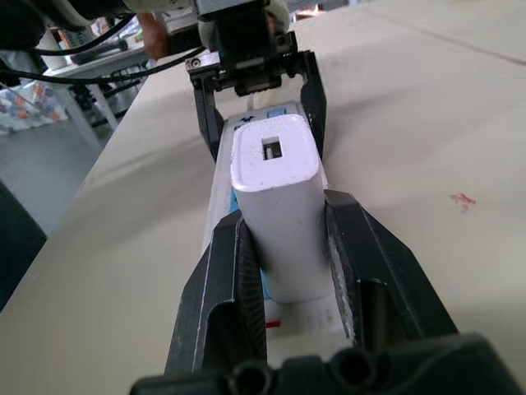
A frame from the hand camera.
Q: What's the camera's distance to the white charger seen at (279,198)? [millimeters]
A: About 79 millimeters.
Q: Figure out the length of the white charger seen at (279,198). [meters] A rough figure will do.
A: around 0.06 meters
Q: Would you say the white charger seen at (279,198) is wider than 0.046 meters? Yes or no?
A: No.
